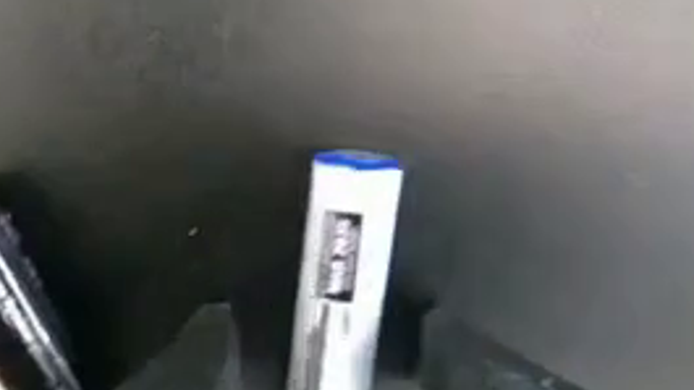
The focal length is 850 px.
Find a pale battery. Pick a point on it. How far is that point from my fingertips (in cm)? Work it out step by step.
Where the fingertips would meet: pixel (317, 350), depth ~ 10.9 cm
Pale battery: pixel (328, 325), depth ~ 10.1 cm
Forward = object depth - fingertip depth = 10.1 - 10.9 = -0.8 cm
Right of the fingertips ~ 0.1 cm
Down from the fingertips ~ -0.4 cm
Straight-line distance = sqrt(forward**2 + right**2 + down**2) = sqrt((-0.8)**2 + 0.1**2 + (-0.4)**2) = 0.9 cm
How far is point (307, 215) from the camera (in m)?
0.100
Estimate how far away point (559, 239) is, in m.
0.107
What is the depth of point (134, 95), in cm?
9.9
